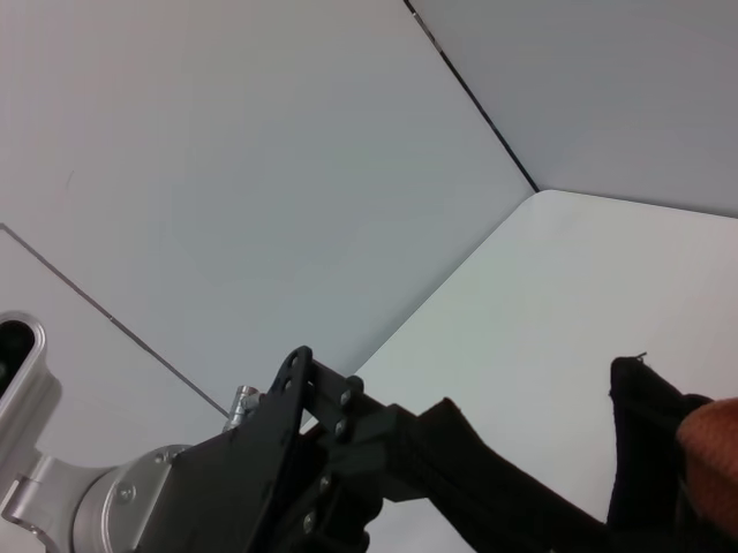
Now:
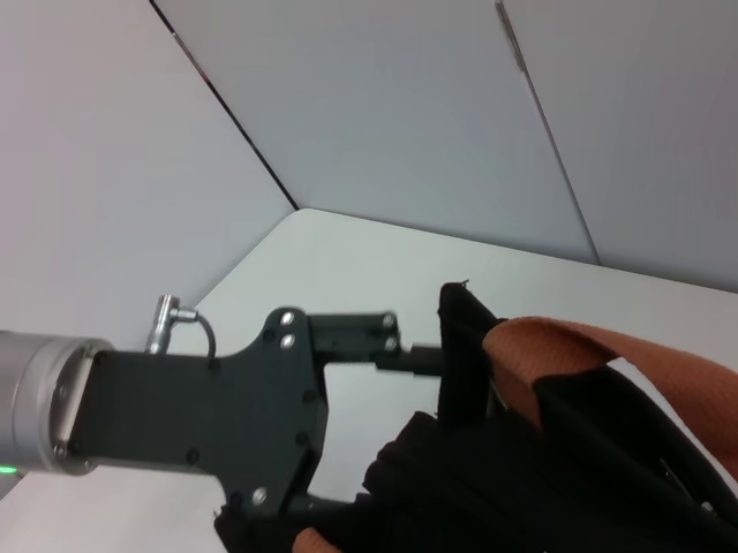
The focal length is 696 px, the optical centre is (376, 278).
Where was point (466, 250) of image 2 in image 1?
out of view
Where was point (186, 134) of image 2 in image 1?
[424, 117]
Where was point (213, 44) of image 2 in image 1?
[455, 19]
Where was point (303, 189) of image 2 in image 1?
[544, 167]
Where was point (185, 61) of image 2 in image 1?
[424, 41]
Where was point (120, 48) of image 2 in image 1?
[362, 34]
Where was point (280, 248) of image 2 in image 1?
[519, 234]
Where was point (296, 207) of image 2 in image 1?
[537, 189]
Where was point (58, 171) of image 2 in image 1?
[304, 161]
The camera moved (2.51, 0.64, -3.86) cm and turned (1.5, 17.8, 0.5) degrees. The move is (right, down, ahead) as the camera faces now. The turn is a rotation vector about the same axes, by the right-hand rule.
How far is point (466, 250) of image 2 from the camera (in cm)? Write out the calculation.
In image 1: out of view, so can't triangulate
Depth ~ 60.8 cm
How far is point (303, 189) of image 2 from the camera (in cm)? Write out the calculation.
In image 1: (544, 167)
Lens distortion: small
Without the rotation = (544, 167) rotated by (-1.5, -17.8, -0.5) degrees = (323, 188)
Shift in x = 323 - 303 = 20 px
Pixels from centre = 323 - 376 = -53 px
Depth = (focal length * move right - pixels from centre * move ahead) / shift = (696 * 2.51 - (-53) * (-3.86)) / 20 = (1746.96 - 204.58) / 20 = 1542.38 / 20 = 77.1 cm
